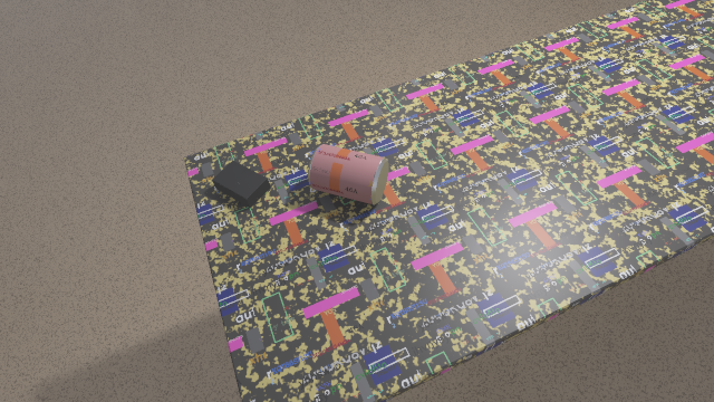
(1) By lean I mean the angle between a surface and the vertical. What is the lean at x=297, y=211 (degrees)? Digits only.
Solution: 90
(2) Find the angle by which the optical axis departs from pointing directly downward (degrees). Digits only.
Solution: 37
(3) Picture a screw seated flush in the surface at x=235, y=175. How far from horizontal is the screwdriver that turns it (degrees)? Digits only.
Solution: 90
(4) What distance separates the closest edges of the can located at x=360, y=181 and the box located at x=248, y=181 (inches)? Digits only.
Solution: 2.9
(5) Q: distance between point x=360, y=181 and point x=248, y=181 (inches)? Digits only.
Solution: 7.6
